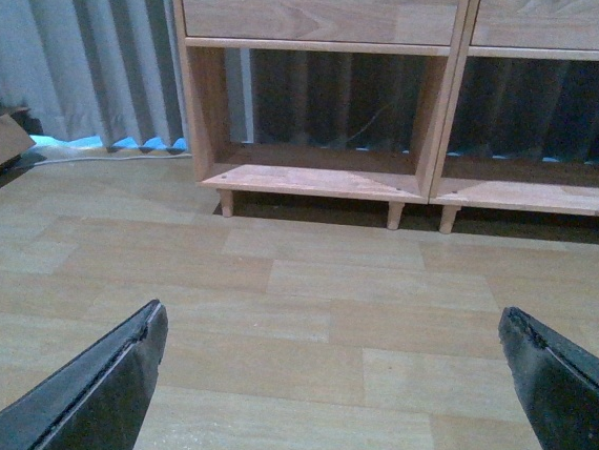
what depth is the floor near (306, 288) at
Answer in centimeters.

91.9 centimeters

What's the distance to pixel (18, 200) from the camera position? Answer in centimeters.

120.5 centimeters

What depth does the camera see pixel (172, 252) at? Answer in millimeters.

1013 millimeters

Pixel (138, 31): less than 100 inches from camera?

yes

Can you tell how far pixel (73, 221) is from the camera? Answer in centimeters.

112.3 centimeters

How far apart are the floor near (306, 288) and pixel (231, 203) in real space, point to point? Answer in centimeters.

37.5 centimeters

